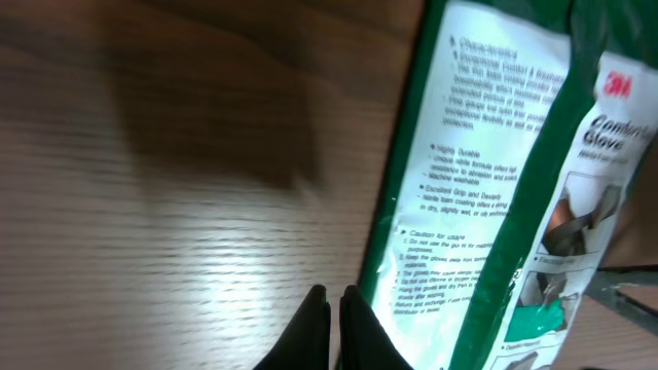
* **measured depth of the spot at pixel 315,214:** 0.128 metres.
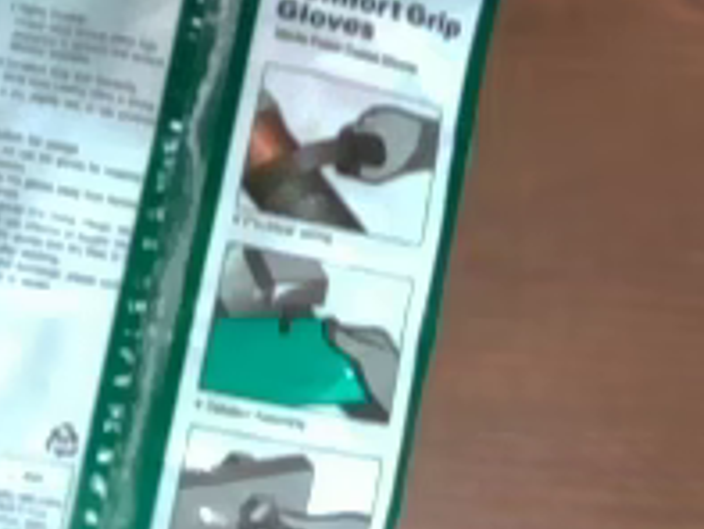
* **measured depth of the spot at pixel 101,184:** 0.307 metres.
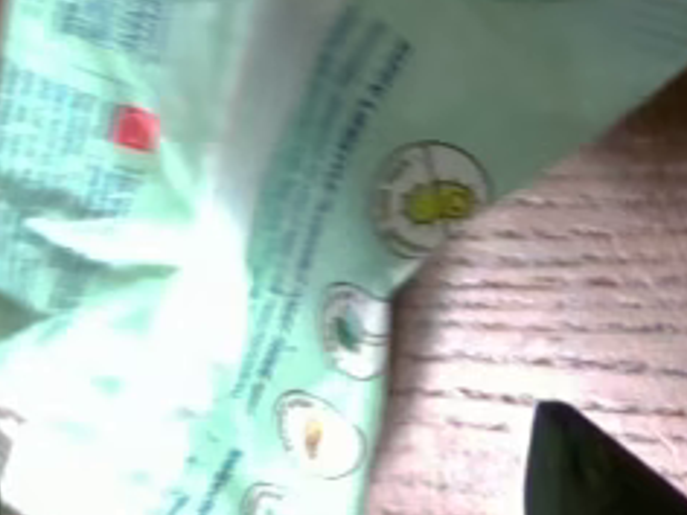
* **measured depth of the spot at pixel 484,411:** 0.143 metres.
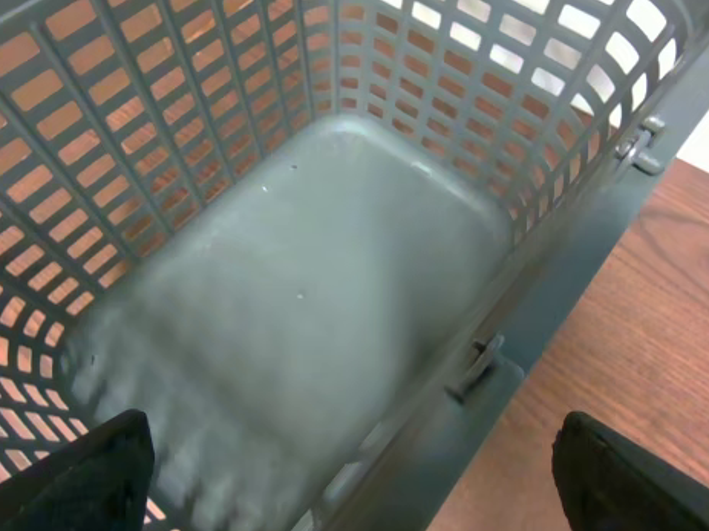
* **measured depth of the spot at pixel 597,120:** 0.313 metres.
